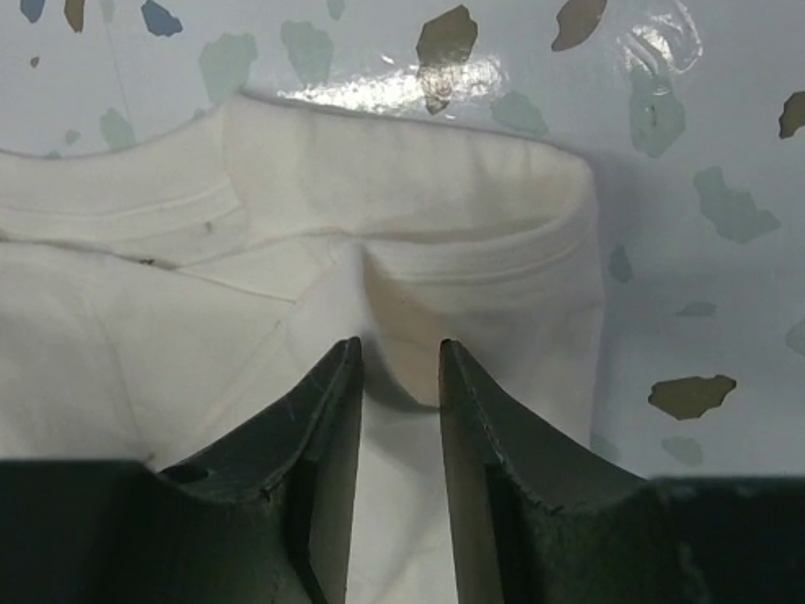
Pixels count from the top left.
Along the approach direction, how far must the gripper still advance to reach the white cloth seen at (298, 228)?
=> Close to 1.8in.
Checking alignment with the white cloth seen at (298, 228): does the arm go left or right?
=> Confirmed: left.
